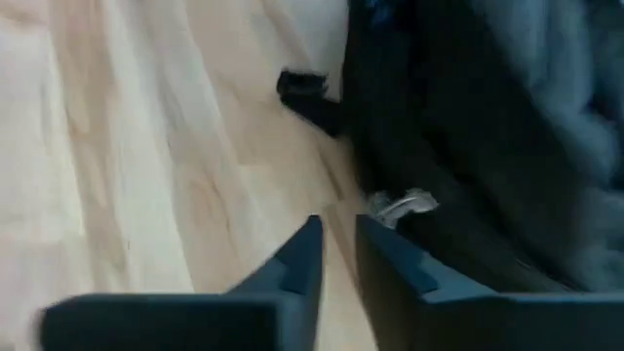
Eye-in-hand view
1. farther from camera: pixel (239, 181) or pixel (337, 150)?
Pixel (337, 150).
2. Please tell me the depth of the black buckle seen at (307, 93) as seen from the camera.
9.9 inches.
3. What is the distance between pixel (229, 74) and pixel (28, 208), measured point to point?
5.8 inches.
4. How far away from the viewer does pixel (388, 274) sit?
2.8 inches.
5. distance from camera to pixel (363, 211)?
8.9 inches.
